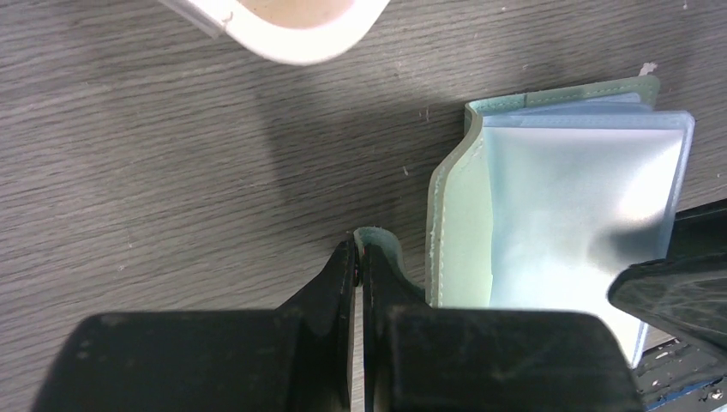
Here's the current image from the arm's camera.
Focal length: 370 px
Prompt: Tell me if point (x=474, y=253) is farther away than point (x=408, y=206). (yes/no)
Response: no

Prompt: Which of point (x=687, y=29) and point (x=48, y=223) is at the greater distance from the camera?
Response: point (x=687, y=29)

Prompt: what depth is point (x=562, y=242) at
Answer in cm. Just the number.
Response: 12.9

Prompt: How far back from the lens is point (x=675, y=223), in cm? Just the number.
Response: 12.8

